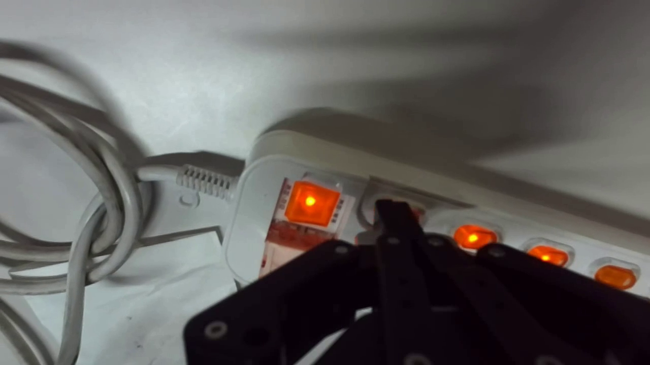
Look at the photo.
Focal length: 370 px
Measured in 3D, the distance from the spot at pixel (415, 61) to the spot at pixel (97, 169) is 16.0 cm.
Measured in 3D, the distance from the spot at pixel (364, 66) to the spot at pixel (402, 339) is 13.8 cm.
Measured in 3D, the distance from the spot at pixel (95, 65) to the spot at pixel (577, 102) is 23.9 cm.
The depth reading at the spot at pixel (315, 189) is 16.8 cm.
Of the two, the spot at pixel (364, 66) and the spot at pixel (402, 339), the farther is the spot at pixel (364, 66).
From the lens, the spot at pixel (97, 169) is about 17.6 cm away.
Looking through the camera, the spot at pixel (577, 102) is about 19.3 cm away.
